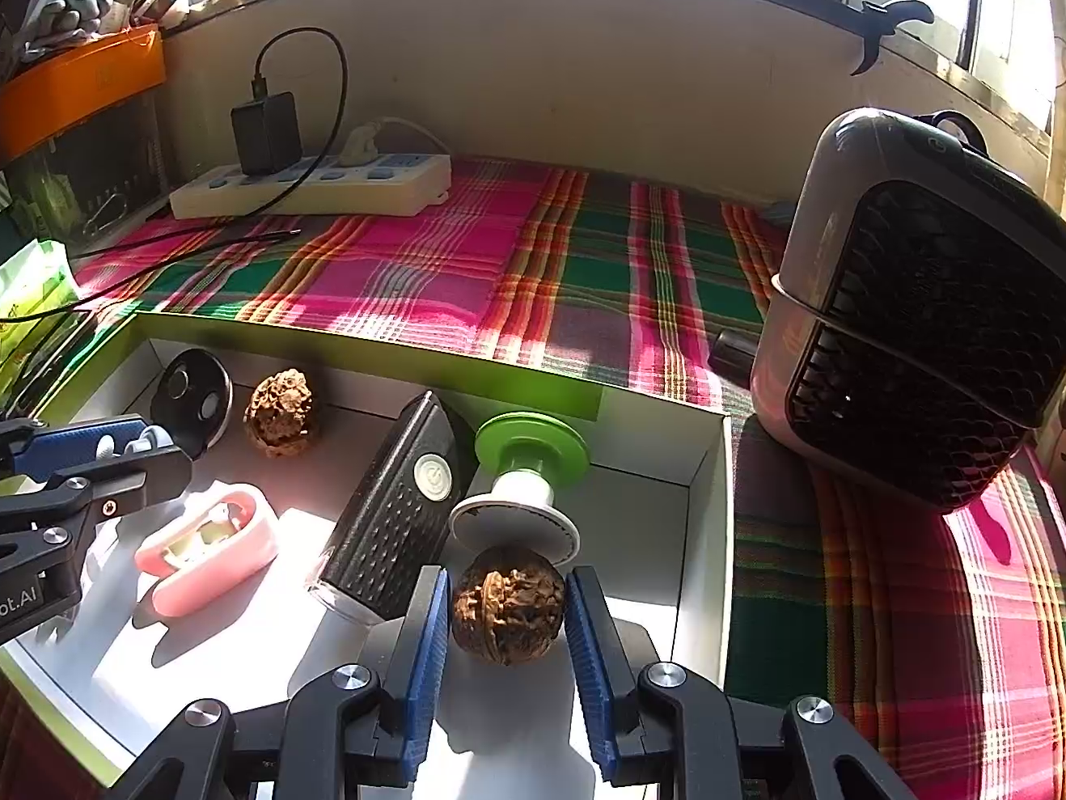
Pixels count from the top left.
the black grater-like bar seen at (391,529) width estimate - 0.028 meters
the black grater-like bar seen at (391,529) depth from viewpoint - 0.122 meters
